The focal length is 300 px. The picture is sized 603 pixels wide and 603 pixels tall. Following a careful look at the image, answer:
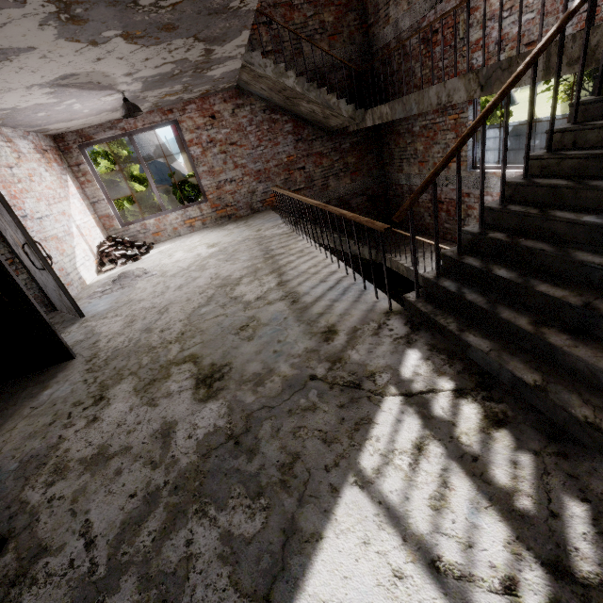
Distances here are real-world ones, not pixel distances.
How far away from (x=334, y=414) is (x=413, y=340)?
0.90 metres

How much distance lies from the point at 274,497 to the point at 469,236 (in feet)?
7.89

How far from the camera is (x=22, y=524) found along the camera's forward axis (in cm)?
181

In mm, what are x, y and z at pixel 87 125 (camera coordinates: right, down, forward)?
(-5318, -4360, 7480)

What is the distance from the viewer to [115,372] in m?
3.08

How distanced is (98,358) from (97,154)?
976 inches

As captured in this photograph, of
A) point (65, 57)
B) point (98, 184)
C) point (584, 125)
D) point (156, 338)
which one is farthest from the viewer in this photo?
point (98, 184)

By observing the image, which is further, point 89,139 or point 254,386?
point 89,139

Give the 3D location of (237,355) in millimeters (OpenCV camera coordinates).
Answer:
(-590, 503, 2797)

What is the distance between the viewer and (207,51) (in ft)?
16.2

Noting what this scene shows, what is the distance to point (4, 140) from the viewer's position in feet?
18.4

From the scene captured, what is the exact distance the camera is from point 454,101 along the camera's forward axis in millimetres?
4414

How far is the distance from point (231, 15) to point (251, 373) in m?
4.62

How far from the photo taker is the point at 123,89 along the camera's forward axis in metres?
5.59

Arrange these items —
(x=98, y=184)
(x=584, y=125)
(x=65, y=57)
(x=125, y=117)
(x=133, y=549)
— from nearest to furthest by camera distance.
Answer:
1. (x=133, y=549)
2. (x=584, y=125)
3. (x=65, y=57)
4. (x=125, y=117)
5. (x=98, y=184)

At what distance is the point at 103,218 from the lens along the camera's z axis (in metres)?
8.44

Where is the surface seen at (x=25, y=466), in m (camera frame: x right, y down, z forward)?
(-2.03, 1.22, 2.22)

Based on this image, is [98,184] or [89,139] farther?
[98,184]

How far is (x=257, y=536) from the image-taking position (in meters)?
1.43

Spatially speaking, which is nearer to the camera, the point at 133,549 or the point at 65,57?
the point at 133,549

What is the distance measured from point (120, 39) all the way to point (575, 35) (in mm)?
4986

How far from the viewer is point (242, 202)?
921 cm

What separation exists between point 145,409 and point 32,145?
24.2 ft
